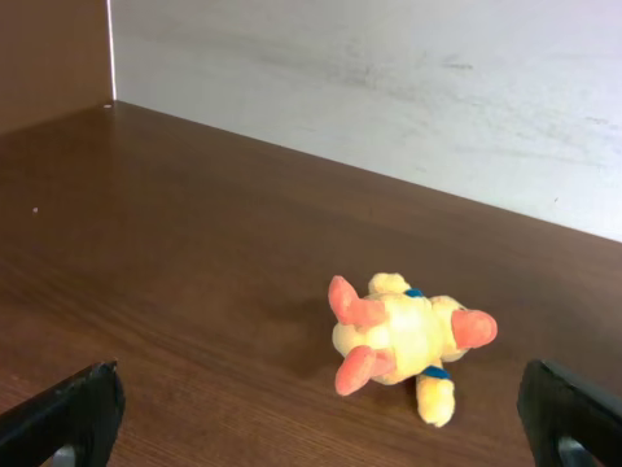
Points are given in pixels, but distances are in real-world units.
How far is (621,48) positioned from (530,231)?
0.767ft

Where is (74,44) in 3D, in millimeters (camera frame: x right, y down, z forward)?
(-345, -275, 620)

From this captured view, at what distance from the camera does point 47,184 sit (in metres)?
0.466

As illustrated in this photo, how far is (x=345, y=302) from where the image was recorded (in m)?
0.259

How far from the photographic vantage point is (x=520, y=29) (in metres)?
0.491

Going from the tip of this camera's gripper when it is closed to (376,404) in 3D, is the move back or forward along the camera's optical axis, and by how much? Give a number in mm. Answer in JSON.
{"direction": "forward", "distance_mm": 197}

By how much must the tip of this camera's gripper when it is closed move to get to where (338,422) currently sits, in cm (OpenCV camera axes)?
(1.6, 9.0, 18.0)

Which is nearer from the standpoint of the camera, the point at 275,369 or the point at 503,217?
the point at 275,369

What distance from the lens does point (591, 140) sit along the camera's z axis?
0.519 meters

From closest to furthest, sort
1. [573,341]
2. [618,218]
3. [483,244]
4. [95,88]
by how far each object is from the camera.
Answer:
[573,341] → [483,244] → [618,218] → [95,88]

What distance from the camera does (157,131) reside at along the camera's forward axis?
2.078 feet

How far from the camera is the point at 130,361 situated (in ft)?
0.958

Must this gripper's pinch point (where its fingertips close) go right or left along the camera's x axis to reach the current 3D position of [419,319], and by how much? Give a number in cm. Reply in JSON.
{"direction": "right", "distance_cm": 7.2}

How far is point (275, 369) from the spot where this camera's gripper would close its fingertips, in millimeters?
220

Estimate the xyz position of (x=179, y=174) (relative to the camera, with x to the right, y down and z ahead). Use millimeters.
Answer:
(-165, -74, 534)

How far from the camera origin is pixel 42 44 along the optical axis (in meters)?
0.574

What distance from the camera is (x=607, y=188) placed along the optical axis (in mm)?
539

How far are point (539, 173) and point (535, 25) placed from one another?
185 mm

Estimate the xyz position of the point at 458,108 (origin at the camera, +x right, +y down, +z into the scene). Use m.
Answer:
(0.197, -0.167, 0.555)

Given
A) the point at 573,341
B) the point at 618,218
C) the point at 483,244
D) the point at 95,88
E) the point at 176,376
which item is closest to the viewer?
the point at 176,376

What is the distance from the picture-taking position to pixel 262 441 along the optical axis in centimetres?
25.7

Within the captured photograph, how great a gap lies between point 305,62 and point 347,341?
1.463 ft

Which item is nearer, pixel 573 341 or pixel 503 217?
pixel 573 341

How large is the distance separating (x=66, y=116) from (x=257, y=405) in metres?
0.561

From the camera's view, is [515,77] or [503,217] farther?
[503,217]

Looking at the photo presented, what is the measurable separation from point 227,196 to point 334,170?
180 millimetres

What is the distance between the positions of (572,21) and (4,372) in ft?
2.067
